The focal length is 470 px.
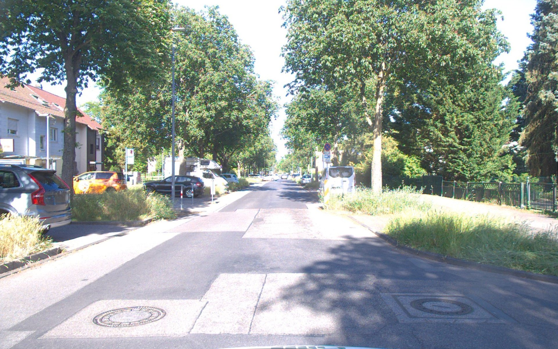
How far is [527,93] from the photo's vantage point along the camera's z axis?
104 feet

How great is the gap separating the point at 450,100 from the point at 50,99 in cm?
4196

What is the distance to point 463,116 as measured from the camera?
26247 mm

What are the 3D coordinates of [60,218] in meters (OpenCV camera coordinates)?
(-5.22, 1.05, 10.97)

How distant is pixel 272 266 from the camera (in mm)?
7909

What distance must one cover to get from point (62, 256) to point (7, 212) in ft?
7.38

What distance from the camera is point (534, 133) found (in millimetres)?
30970

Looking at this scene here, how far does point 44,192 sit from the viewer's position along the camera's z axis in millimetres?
10515

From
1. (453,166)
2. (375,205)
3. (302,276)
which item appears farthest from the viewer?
(453,166)

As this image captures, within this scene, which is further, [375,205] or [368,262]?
[375,205]

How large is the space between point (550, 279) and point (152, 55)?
12812mm

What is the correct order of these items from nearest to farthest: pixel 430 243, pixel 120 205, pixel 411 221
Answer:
pixel 430 243 → pixel 411 221 → pixel 120 205

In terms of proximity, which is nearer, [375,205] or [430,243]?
[430,243]

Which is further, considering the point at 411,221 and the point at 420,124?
the point at 420,124

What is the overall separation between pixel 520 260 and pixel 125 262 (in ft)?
22.6

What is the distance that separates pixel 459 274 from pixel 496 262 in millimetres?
1237

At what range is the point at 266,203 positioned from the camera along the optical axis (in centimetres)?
2428

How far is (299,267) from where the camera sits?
7778mm

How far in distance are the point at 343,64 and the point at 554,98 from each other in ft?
63.5

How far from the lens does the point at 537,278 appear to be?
24.4 feet

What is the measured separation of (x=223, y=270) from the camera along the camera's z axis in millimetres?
7561

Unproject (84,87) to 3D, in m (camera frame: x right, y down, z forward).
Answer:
(-8.20, -3.32, 19.34)

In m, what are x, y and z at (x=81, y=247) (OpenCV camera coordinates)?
(-4.48, 1.61, 10.41)
